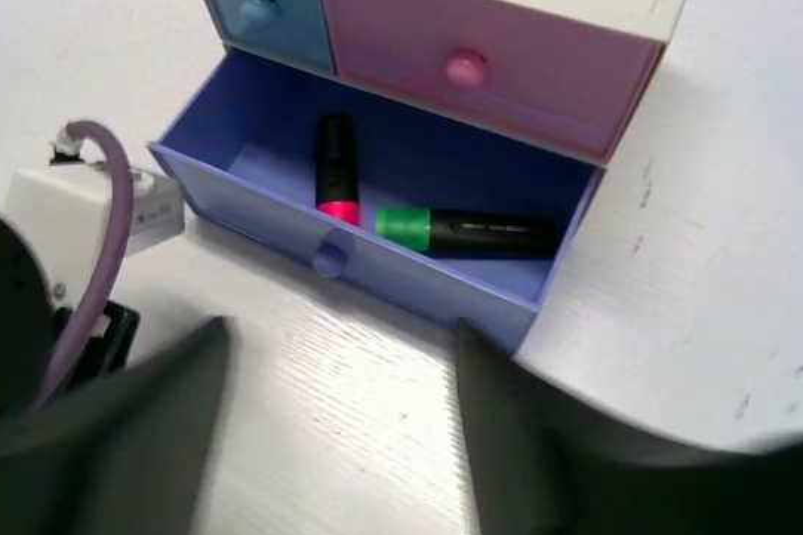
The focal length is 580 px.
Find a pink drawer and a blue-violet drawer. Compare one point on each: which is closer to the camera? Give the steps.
Pink drawer: pixel (553, 80), depth ≈ 25.1 cm
Blue-violet drawer: pixel (237, 150), depth ≈ 39.7 cm
Comparison: 25.1 < 39.7
Closer: pink drawer
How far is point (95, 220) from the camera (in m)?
0.215
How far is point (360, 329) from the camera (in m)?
0.341
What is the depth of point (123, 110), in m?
0.433
